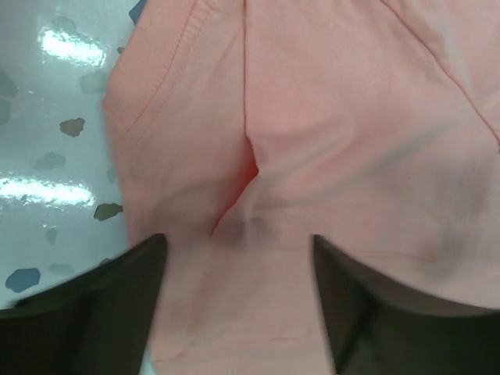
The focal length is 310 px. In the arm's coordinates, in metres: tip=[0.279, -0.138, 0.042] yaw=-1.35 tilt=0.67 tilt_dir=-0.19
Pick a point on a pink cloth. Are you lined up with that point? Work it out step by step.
Pink cloth: pixel (360, 105)
Going straight down, the gripper lands at: (222, 218)
Offset right in the picture ≈ 0.089 m
Offset up in the picture ≈ 0.066 m
Picture right, in the arm's axes = (cos(yaw), sin(yaw)) = (cos(-1.35), sin(-1.35)) = (0.219, -0.976)
Picture up, in the arm's axes = (-sin(yaw), cos(yaw)) = (0.976, 0.219)
Move = offset right * picture right + offset up * picture up = 0.089 * (0.219, -0.976) + 0.066 * (0.976, 0.219) = (0.084, -0.072) m
Goal = tip + move = (0.279, -0.138) + (0.084, -0.072) = (0.363, -0.210) m
Length of the move = sqrt(0.084^2 + (-0.072)^2) = 0.111 m
Lined up (within 0.02 m)? 0.111 >= 0.02, so no
